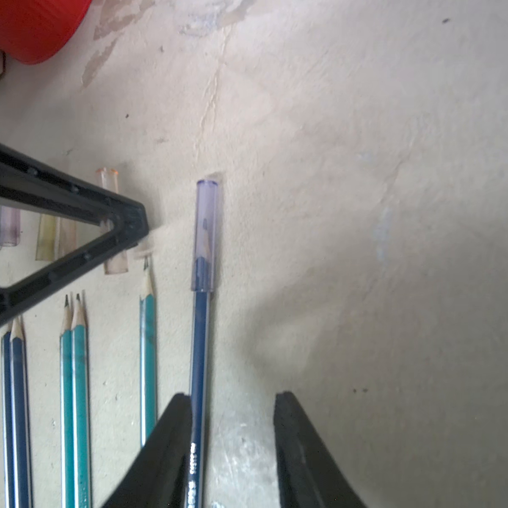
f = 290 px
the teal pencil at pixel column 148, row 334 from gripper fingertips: 62 millimetres
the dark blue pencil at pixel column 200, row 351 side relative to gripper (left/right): left
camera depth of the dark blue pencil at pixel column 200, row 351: 127 millimetres
